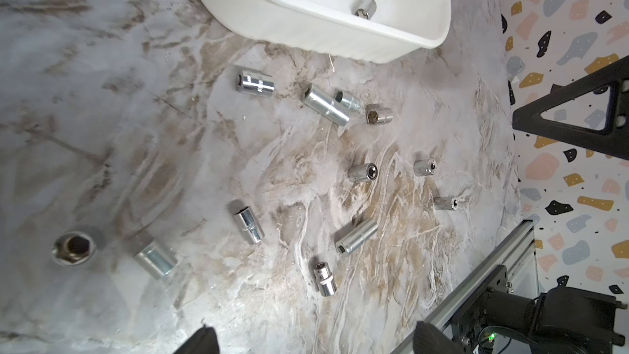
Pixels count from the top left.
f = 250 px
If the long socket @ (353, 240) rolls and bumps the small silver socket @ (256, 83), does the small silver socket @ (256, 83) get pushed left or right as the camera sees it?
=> Left.
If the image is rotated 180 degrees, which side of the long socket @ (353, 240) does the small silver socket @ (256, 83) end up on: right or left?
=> Right.
